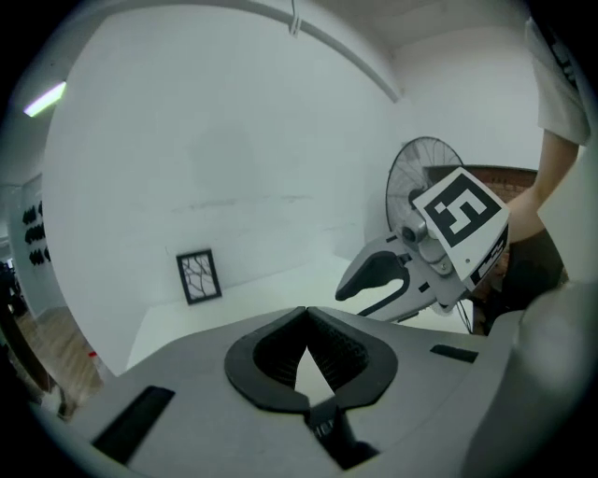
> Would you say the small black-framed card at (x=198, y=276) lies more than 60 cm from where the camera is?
no
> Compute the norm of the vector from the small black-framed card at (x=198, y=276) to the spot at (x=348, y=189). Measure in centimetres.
Looks like 76.0 cm.
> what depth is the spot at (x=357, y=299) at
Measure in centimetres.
36.4 cm or so.
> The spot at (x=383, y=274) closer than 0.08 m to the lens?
no
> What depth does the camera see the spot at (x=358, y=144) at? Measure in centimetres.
It's 72.1 cm away.
